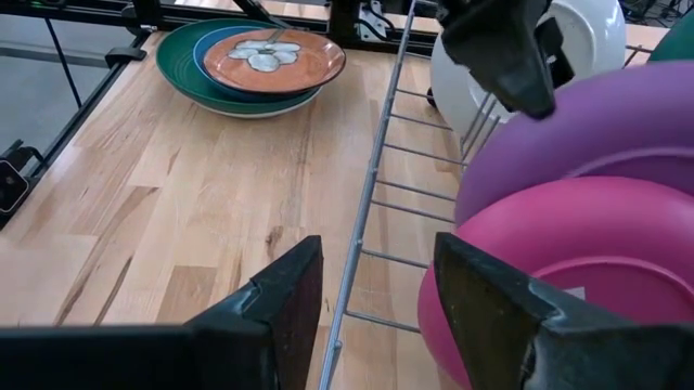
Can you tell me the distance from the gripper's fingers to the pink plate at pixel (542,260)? roughly 0.123 meters
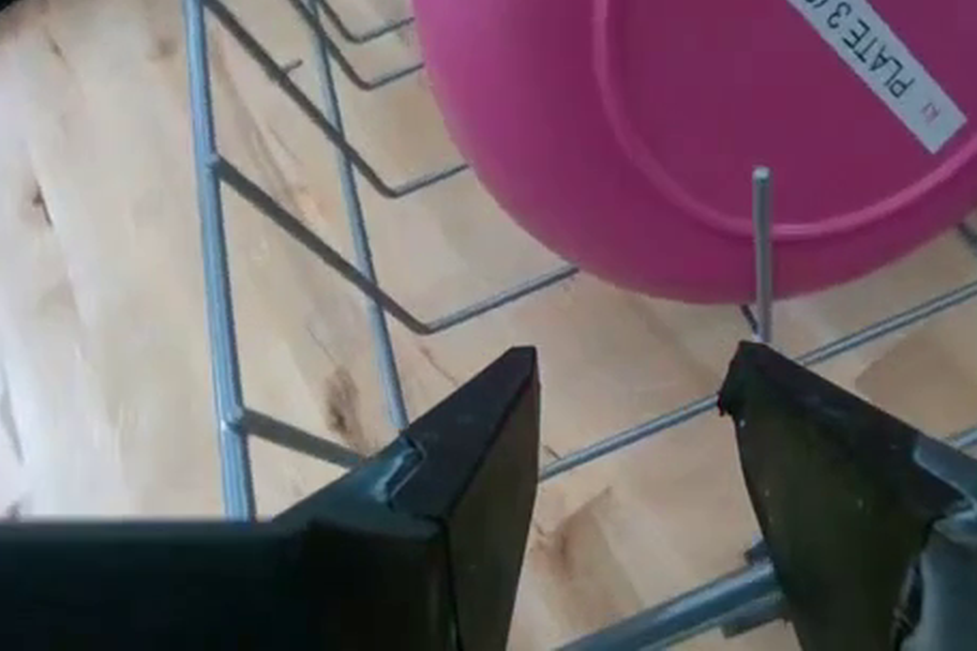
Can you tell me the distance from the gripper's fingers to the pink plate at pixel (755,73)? roughly 0.082 meters
